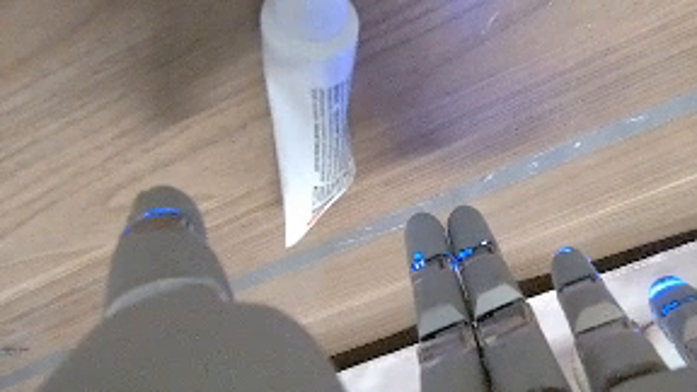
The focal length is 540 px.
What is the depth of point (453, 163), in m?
0.24
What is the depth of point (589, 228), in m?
0.36
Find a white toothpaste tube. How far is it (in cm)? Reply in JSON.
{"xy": [313, 73], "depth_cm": 13.5}
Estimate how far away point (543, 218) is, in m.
0.33
